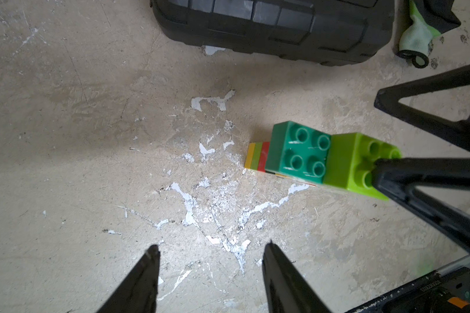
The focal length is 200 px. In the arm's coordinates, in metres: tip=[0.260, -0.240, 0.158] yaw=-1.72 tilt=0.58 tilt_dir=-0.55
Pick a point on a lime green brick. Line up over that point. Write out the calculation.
Lime green brick: at (355, 151)
Going straight down, the gripper lands at: (186, 197)
Offset right in the picture ≈ 0.080 m
Offset up in the picture ≈ 0.047 m
Picture right, in the arm's axes = (cos(yaw), sin(yaw)) = (cos(-1.72), sin(-1.72)) = (-0.149, -0.989)
Picture up, in the arm's axes = (-sin(yaw), cos(yaw)) = (0.989, -0.149)
Move = offset right · picture right + offset up · picture up = 0.080 · (-0.149, -0.989) + 0.047 · (0.989, -0.149) = (0.035, -0.086) m
Goal = tip + move = (0.260, -0.240) + (0.035, -0.086) = (0.295, -0.326) m
Distance to move = √(0.035² + (-0.086)²) = 0.093 m
Lined up to begin with (within 0.02 m)? 0.093 ≥ 0.02, so no
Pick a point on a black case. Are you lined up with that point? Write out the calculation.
Black case: at (318, 17)
Going straight down, the gripper lands at: (186, 197)
Offset right in the picture ≈ 0.127 m
Offset up in the picture ≈ 0.179 m
Picture right, in the arm's axes = (cos(yaw), sin(yaw)) = (cos(-1.72), sin(-1.72)) = (-0.149, -0.989)
Picture up, in the arm's axes = (-sin(yaw), cos(yaw)) = (0.989, -0.149)
Move = offset right · picture right + offset up · picture up = 0.127 · (-0.149, -0.989) + 0.179 · (0.989, -0.149) = (0.158, -0.152) m
Goal = tip + move = (0.260, -0.240) + (0.158, -0.152) = (0.418, -0.392) m
Distance to move = √(0.158² + (-0.152)²) = 0.219 m
Lined up (within 0.02 m)? 0.219 ≥ 0.02, so no
